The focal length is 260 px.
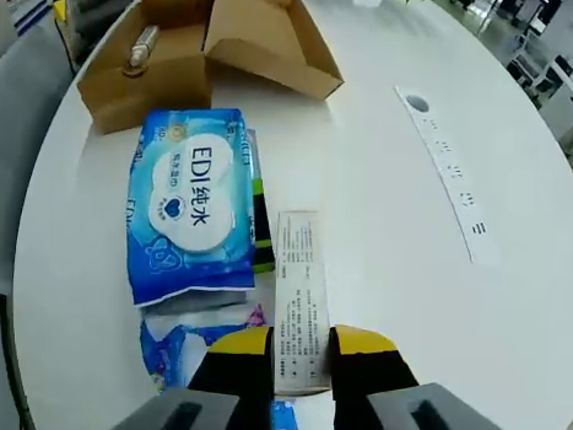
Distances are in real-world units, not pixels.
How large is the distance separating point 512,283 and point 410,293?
0.568 feet

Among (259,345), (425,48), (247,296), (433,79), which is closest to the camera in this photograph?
(259,345)

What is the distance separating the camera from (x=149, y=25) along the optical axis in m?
0.350

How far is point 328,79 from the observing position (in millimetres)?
258

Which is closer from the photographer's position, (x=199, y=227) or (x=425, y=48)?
(x=199, y=227)

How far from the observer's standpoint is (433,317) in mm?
212

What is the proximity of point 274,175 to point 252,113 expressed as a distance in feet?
0.301

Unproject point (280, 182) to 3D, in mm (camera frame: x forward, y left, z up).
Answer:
(258, 6, 33)

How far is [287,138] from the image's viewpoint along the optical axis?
0.282 metres

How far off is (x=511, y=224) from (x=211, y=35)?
0.461 m

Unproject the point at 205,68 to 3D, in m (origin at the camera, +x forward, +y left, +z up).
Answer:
(0.228, 0.086, 0.151)

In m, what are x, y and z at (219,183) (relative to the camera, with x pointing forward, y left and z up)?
(0.208, 0.056, 0.026)

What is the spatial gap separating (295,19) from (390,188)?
357 mm

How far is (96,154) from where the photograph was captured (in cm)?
25.4

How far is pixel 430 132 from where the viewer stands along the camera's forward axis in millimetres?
315

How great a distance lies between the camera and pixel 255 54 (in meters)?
0.212

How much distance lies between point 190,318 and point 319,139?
22.7cm

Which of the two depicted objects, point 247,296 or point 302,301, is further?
point 247,296

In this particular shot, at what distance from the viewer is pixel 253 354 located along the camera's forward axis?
0.082 meters

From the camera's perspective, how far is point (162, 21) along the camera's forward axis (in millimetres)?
355

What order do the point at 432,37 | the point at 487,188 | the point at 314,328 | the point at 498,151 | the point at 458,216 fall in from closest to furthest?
the point at 314,328
the point at 458,216
the point at 487,188
the point at 498,151
the point at 432,37

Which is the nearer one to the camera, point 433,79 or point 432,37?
point 433,79

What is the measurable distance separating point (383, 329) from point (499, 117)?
1.655ft
